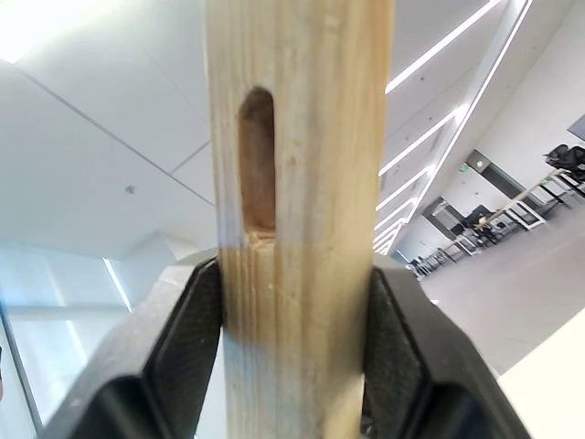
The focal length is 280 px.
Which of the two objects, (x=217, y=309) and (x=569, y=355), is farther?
(x=569, y=355)

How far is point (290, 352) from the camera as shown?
70mm

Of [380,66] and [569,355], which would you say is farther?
[569,355]

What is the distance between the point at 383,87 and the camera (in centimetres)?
6.3

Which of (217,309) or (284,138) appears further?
(217,309)

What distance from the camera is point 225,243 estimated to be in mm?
77

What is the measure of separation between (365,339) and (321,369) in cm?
1.6

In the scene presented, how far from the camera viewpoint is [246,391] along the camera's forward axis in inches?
3.28

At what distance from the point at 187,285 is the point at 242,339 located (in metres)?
0.024

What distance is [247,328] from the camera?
0.253 ft

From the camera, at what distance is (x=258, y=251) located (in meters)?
0.070

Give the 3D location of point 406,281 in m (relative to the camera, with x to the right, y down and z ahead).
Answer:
(0.029, 0.012, 0.071)

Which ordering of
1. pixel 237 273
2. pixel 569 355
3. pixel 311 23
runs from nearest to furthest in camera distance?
pixel 311 23 → pixel 237 273 → pixel 569 355

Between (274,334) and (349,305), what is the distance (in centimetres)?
2.1

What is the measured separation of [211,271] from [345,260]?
1.47 inches

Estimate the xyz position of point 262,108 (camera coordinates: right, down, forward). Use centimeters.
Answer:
(-0.7, -3.0, 6.7)

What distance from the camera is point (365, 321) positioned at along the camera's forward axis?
7.5 cm

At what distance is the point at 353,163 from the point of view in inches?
2.43

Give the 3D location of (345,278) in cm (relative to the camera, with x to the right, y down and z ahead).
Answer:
(1.3, 1.0, 6.6)

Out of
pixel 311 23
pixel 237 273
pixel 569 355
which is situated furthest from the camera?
pixel 569 355

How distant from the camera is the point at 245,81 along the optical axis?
2.50 inches

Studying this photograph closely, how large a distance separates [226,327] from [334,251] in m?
0.043

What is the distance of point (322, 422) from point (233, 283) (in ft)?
0.142
